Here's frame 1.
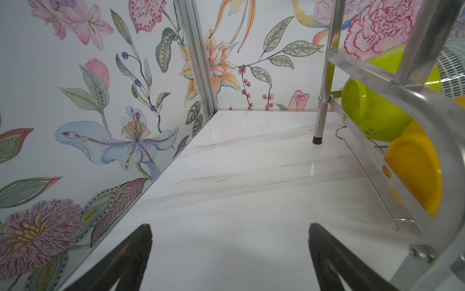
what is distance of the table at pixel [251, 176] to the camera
Its depth is about 27.7cm.

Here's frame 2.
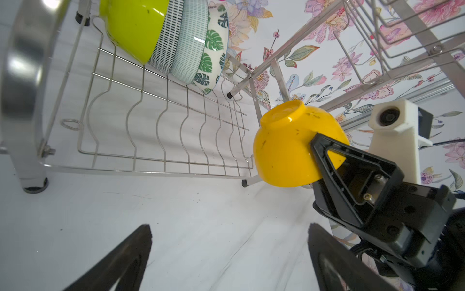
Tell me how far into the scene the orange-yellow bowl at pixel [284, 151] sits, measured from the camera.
Around 16.6cm.

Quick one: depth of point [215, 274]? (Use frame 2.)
Estimated at 24.7cm.

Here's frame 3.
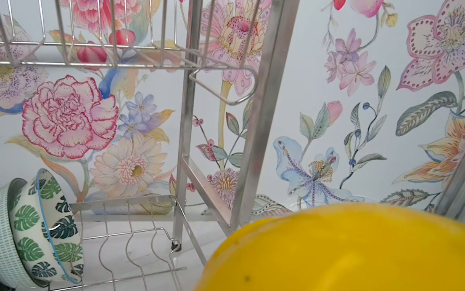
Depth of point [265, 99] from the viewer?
The depth is 20.7cm.

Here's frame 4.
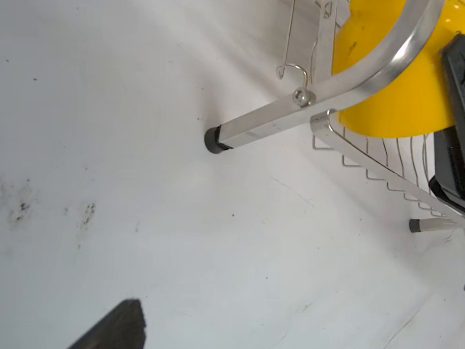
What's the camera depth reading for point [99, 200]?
About 18.6cm.

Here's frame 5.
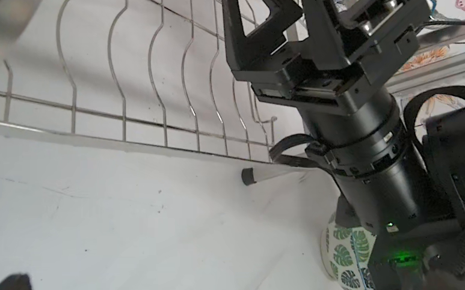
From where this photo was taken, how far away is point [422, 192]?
I'd say 26.6cm.

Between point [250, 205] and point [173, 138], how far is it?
Approximately 12.0cm.

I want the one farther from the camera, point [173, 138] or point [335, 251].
Point [335, 251] is farther.

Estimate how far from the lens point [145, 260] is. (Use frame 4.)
Around 19.7cm.

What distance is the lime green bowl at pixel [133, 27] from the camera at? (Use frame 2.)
I'd estimate 16.9cm.

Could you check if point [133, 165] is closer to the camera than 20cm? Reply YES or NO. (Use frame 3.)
NO

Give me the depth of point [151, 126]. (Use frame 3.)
Its depth is about 48.3cm.

